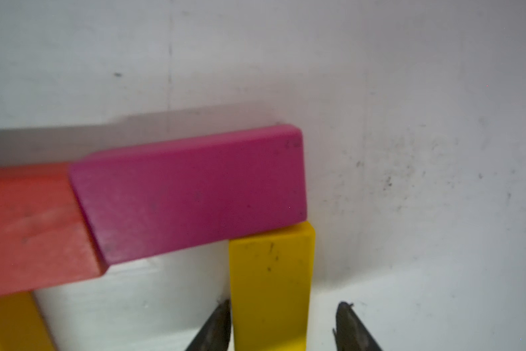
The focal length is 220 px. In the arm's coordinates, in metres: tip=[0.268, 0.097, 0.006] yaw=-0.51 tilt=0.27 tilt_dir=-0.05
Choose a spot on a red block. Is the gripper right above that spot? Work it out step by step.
Red block: at (15, 227)
Spot straight below the gripper: (276, 316)
Gap right in the image ≈ -0.065 m
Gap up in the image ≈ 0.054 m
Image right, in the arm's axes = (cos(yaw), sin(yaw)) = (cos(-0.51), sin(-0.51)) = (0.873, -0.488)
Image up, in the arm's axes = (-sin(yaw), cos(yaw)) = (0.488, 0.873)
Move = gap right * image right + gap up * image up = -0.065 * (0.873, -0.488) + 0.054 * (0.488, 0.873) = (-0.030, 0.079) m
Target = tip + move = (0.268, 0.097) + (-0.030, 0.079) = (0.238, 0.176) m
Length of the move = sqrt((-0.030)^2 + 0.079^2) = 0.085 m
Lined up (within 0.02 m)? 0.085 >= 0.02, so no
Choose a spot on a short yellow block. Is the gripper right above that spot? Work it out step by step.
Short yellow block: at (270, 282)
Spot straight below the gripper: (276, 316)
Gap right in the image ≈ -0.005 m
Gap up in the image ≈ 0.028 m
Image right, in the arm's axes = (cos(yaw), sin(yaw)) = (cos(-0.51), sin(-0.51)) = (0.873, -0.488)
Image up, in the arm's axes = (-sin(yaw), cos(yaw)) = (0.488, 0.873)
Move = gap right * image right + gap up * image up = -0.005 * (0.873, -0.488) + 0.028 * (0.488, 0.873) = (0.009, 0.027) m
Target = tip + move = (0.268, 0.097) + (0.009, 0.027) = (0.277, 0.124) m
Length of the move = sqrt(0.009^2 + 0.027^2) = 0.028 m
Lined up (within 0.02 m)? 0.028 >= 0.02, so no
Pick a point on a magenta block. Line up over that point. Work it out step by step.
Magenta block: at (191, 192)
Spot straight below the gripper: (276, 316)
Gap right in the image ≈ -0.026 m
Gap up in the image ≈ 0.059 m
Image right, in the arm's axes = (cos(yaw), sin(yaw)) = (cos(-0.51), sin(-0.51)) = (0.873, -0.488)
Image up, in the arm's axes = (-sin(yaw), cos(yaw)) = (0.488, 0.873)
Move = gap right * image right + gap up * image up = -0.026 * (0.873, -0.488) + 0.059 * (0.488, 0.873) = (0.006, 0.064) m
Target = tip + move = (0.268, 0.097) + (0.006, 0.064) = (0.274, 0.161) m
Length of the move = sqrt(0.006^2 + 0.064^2) = 0.064 m
Lined up already (within 0.02 m)? 0.064 >= 0.02, so no
